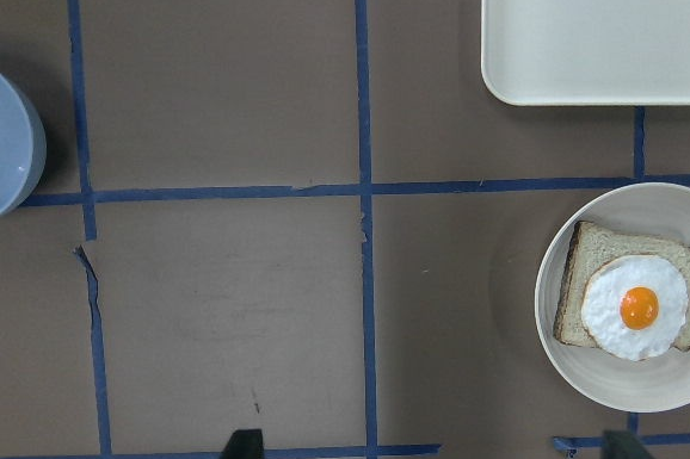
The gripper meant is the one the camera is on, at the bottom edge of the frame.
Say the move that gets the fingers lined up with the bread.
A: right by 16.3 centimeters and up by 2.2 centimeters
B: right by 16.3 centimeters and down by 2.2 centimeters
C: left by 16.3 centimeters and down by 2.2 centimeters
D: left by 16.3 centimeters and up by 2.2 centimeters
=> A
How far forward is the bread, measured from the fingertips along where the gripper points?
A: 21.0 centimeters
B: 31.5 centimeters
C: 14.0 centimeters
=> B
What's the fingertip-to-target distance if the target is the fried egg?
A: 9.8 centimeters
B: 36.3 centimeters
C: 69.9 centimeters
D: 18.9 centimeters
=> B
